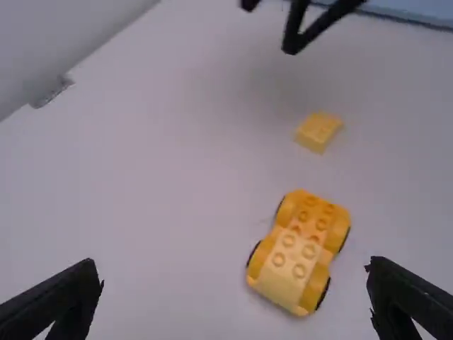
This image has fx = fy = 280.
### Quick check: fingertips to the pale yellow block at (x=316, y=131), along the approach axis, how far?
approx. 20.5 centimetres

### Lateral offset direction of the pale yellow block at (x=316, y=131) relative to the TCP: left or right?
right

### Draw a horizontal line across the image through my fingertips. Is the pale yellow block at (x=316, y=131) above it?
yes

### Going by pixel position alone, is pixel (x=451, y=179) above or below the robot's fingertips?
above

